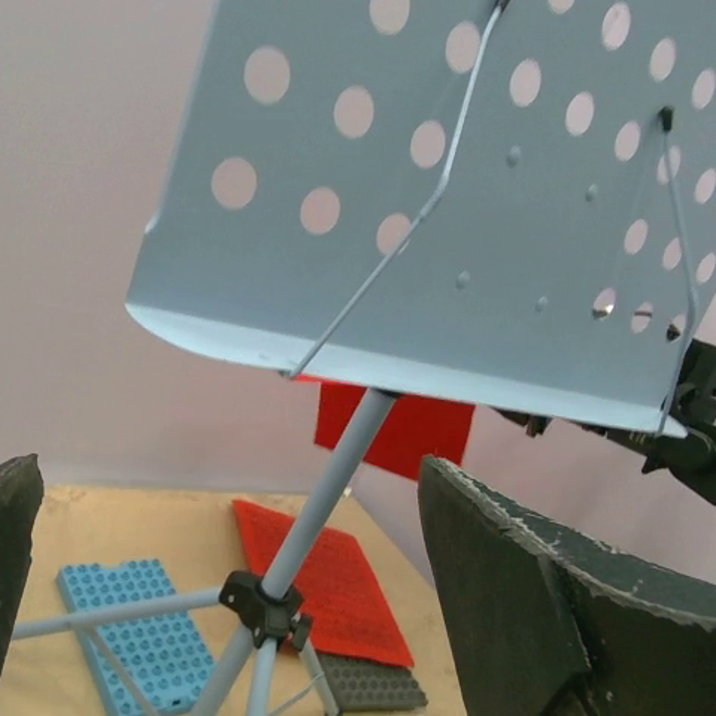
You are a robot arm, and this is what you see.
Prompt: What forward distance along the approach axis separates the fingertips from the music stand at [422, 237]?
A. 316 millimetres
B. 170 millimetres
C. 589 millimetres
Response: B.

